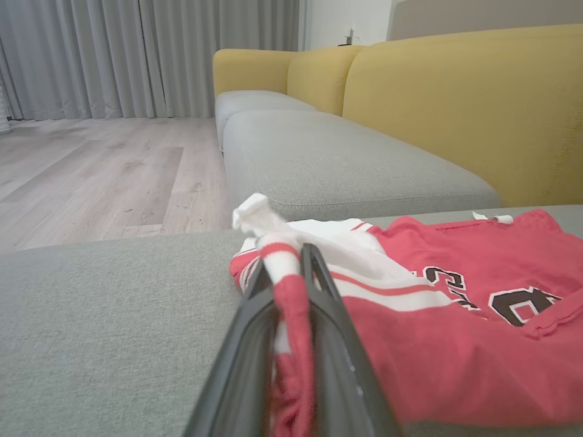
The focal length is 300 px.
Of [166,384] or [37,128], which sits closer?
[166,384]

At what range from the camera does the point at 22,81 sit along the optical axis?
2.793 metres

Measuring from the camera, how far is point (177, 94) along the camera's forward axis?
322.6cm

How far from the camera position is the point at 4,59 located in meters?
2.679

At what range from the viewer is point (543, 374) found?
0.450ft

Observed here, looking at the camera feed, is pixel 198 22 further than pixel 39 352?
Yes

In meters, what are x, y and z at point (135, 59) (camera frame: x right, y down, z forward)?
(-1.565, -1.597, 2.989)

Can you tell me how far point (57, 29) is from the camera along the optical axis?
2.715 meters

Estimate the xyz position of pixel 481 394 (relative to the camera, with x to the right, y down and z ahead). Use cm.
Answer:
(8.3, 7.7, 12.4)

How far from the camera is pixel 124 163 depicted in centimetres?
176.7

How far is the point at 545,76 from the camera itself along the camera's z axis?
596 mm

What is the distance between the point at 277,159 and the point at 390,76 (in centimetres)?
71.6

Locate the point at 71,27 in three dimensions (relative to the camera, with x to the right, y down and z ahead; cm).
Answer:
(-206.1, -180.3, 274.3)

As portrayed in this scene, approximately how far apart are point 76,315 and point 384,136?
959mm

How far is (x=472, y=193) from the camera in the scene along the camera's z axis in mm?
621

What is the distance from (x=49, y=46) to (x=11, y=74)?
18.22 inches

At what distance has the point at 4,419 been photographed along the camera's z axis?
0.486 ft

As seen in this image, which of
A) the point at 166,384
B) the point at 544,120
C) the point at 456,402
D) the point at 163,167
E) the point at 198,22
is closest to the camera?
the point at 456,402

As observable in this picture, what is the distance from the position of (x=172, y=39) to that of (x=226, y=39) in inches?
21.20

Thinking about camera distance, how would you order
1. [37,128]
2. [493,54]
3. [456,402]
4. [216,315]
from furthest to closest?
[37,128], [493,54], [216,315], [456,402]

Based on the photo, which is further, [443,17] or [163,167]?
[163,167]

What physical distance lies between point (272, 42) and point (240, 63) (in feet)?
3.368

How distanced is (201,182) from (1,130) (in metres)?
2.124
